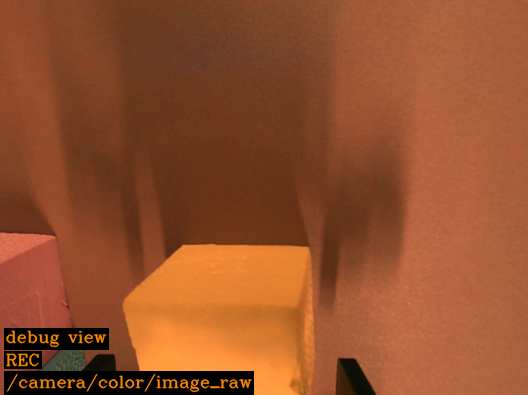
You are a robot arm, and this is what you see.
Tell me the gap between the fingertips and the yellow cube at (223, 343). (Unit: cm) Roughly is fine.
5 centimetres
